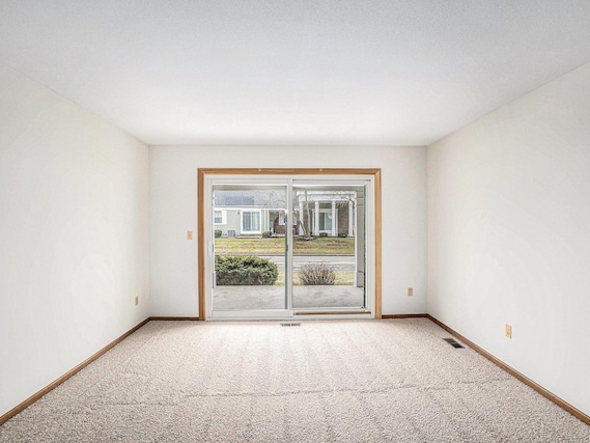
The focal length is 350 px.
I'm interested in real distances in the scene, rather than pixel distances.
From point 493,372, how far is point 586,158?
6.21 ft

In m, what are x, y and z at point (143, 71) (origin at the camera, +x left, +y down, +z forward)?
(1.01, -1.01, 2.33)

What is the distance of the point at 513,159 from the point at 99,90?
3.48m

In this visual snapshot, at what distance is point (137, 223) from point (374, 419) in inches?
136

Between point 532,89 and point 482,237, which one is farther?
point 482,237

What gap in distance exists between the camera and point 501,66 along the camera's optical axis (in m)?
2.27

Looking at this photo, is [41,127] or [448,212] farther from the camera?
[448,212]

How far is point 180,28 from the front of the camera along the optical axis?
5.95 feet

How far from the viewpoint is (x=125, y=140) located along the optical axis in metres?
4.01

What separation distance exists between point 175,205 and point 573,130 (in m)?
4.21

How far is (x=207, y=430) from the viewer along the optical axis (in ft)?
7.21

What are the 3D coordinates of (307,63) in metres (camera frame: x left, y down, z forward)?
(-0.08, -1.00, 2.21)

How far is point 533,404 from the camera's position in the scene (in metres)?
2.48

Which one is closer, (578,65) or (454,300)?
(578,65)

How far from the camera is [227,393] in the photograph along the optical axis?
266cm

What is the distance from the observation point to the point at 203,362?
10.7ft

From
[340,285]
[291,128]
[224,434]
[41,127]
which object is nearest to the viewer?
[224,434]

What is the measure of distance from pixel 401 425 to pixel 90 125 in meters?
3.60

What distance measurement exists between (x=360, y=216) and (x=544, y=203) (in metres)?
2.56

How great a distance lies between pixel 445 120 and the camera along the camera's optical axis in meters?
3.50

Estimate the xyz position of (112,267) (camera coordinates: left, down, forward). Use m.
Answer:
(1.95, 0.49, 3.73)

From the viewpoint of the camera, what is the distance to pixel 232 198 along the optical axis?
488 centimetres

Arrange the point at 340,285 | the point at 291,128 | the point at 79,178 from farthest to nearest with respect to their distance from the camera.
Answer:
the point at 340,285 → the point at 291,128 → the point at 79,178
